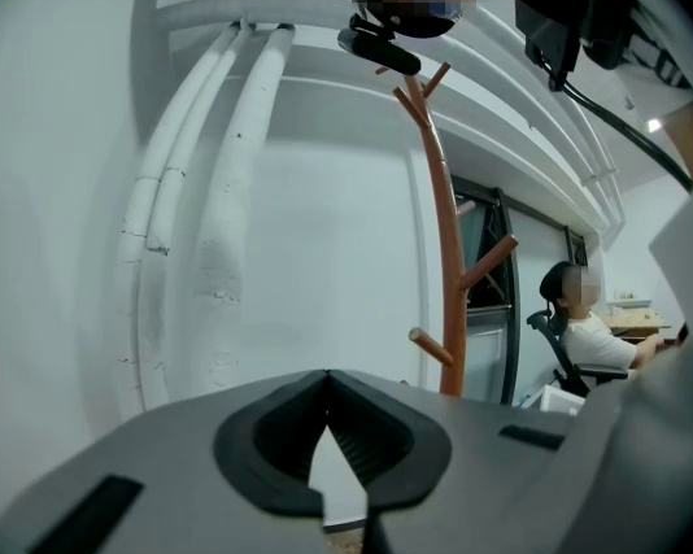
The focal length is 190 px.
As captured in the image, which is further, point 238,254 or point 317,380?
point 238,254

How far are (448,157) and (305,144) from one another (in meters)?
0.812

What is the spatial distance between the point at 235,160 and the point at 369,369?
0.610 meters

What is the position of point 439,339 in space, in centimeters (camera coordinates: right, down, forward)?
(30.9, 20.4, 61.0)

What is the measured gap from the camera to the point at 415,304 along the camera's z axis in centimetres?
61.9

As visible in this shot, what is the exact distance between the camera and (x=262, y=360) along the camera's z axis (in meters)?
0.467

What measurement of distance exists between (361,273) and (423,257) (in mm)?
225

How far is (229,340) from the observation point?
0.265 meters

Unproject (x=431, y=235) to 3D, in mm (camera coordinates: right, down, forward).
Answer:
(291, -141, 642)

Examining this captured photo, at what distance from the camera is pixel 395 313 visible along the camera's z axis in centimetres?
59.4

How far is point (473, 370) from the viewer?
1147 mm

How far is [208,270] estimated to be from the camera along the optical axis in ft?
0.833

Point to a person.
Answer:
[589, 336]

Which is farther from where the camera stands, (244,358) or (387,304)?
(387,304)

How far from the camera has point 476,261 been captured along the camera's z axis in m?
1.345

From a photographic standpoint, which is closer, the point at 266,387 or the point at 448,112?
the point at 266,387

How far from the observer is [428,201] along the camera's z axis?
2.154ft

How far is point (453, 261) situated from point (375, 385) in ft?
0.771
